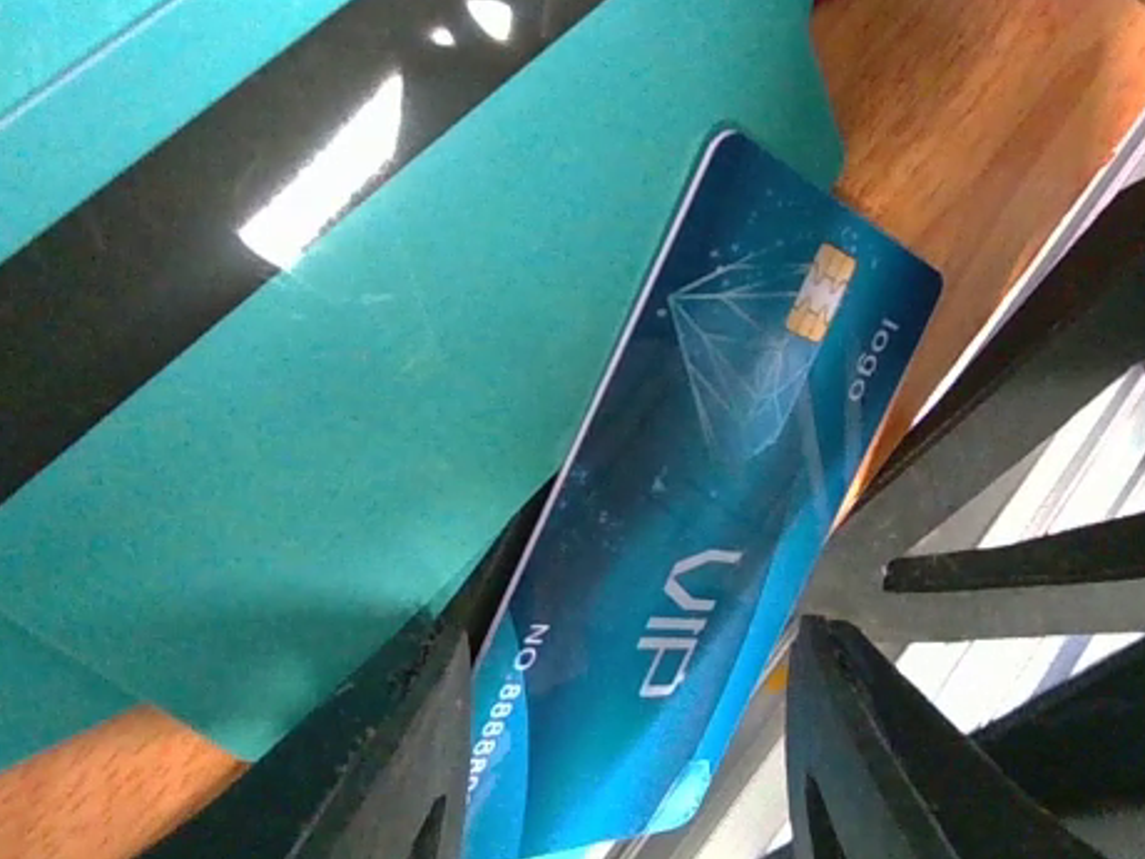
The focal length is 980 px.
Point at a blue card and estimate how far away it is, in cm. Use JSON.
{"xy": [782, 312], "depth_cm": 11.3}
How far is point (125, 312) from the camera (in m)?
0.067
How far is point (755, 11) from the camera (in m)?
0.095
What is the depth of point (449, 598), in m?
0.093
